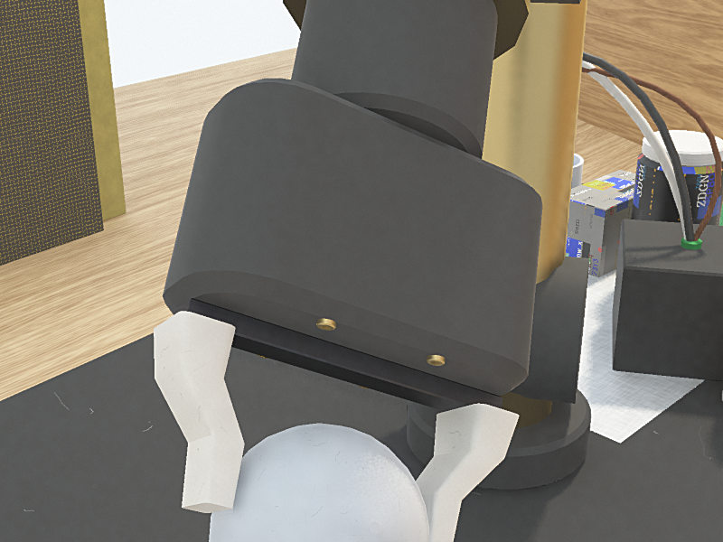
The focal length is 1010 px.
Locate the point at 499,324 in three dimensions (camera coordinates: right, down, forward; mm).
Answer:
(38, 15, 280)

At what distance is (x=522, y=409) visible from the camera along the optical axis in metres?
0.717

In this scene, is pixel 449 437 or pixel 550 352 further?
pixel 550 352

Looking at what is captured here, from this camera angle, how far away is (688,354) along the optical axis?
2.780 feet

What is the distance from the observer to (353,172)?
26.9 cm

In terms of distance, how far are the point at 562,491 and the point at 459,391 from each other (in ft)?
1.484

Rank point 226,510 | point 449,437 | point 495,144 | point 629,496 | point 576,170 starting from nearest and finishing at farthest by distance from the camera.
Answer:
point 226,510 → point 449,437 → point 495,144 → point 629,496 → point 576,170

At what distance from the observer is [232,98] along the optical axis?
27.3 centimetres

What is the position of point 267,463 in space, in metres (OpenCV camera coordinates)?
(-0.023, 0.048, 0.250)

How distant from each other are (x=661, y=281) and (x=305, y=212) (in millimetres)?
626

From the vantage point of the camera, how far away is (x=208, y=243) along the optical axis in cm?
25.4

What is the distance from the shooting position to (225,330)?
0.831ft

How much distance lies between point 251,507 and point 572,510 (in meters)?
0.492

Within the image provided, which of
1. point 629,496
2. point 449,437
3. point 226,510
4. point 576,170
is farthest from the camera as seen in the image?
point 576,170

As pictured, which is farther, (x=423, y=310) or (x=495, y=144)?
(x=495, y=144)

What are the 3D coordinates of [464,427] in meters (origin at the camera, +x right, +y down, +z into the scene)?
(0.030, 0.045, 0.289)

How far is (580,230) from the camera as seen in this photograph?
105.0 cm

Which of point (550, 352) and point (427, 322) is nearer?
point (427, 322)

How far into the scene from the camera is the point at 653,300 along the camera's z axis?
0.835 meters

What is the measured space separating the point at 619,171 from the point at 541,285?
0.495m

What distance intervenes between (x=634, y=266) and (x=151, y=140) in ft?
14.220

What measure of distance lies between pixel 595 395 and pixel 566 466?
12.9 cm

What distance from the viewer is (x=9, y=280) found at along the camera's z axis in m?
3.396
